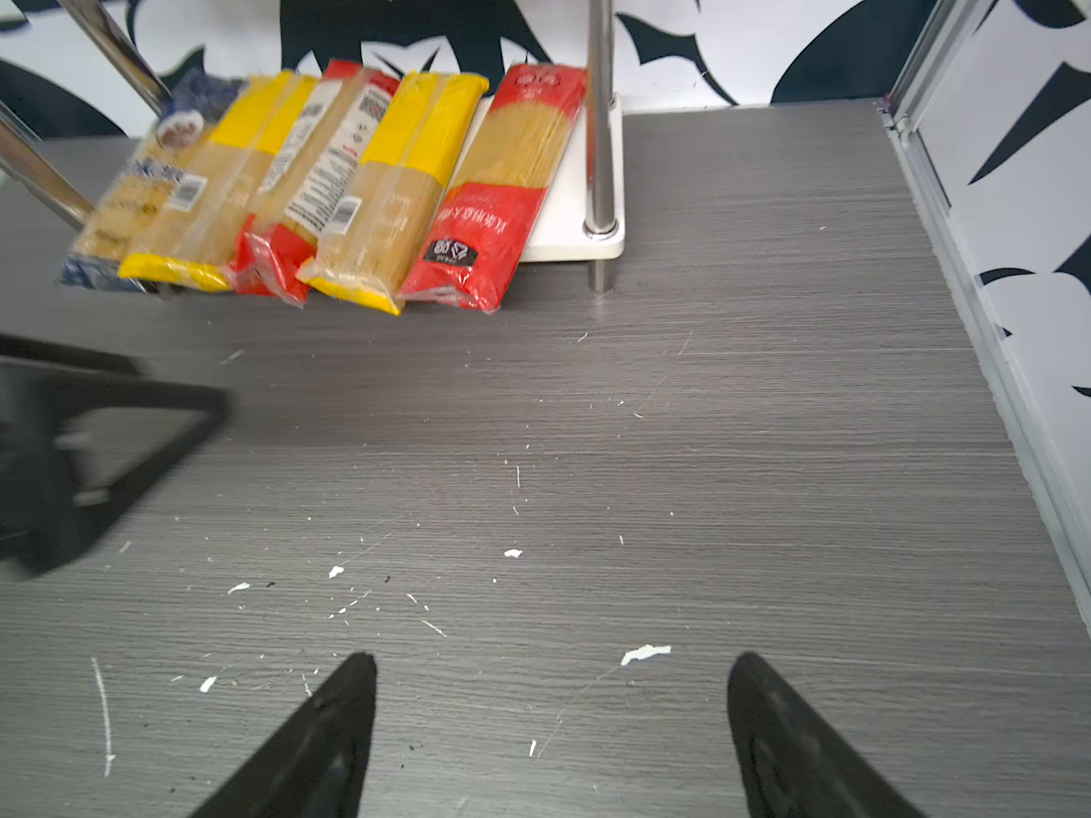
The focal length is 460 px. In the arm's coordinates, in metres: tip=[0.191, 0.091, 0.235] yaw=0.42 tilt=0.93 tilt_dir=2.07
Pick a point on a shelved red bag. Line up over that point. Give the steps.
Shelved red bag: pixel (464, 270)
Where the gripper would land: (595, 658)
Gap right in the picture ≈ -0.082 m
Gap up in the picture ≈ 0.240 m
Picture right, in the arm's axes = (cos(yaw), sin(yaw)) = (cos(0.42), sin(0.42)) = (0.913, 0.408)
Picture up, in the arm's axes = (-sin(yaw), cos(yaw)) = (-0.408, 0.913)
Move = gap right × picture right + gap up × picture up = -0.082 × (0.913, 0.408) + 0.240 × (-0.408, 0.913) = (-0.173, 0.186) m
Target = tip + move = (0.191, 0.091) + (-0.173, 0.186) = (0.018, 0.277) m
Length of the move = √((-0.173)² + 0.186²) = 0.254 m
Lined up to begin with (within 0.02 m)? 0.254 ≥ 0.02, so no
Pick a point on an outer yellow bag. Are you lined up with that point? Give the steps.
Outer yellow bag: pixel (373, 234)
Where the gripper would land: (595, 658)
Gap right in the picture ≈ -0.160 m
Gap up in the picture ≈ 0.285 m
Picture right, in the arm's axes = (cos(yaw), sin(yaw)) = (cos(0.42), sin(0.42)) = (0.913, 0.408)
Picture up, in the arm's axes = (-sin(yaw), cos(yaw)) = (-0.408, 0.913)
Move = gap right × picture right + gap up × picture up = -0.160 × (0.913, 0.408) + 0.285 × (-0.408, 0.913) = (-0.262, 0.195) m
Target = tip + move = (0.191, 0.091) + (-0.262, 0.195) = (-0.071, 0.286) m
Length of the move = √((-0.262)² + 0.195²) = 0.327 m
Lined up (within 0.02 m)? 0.327 ≥ 0.02, so no
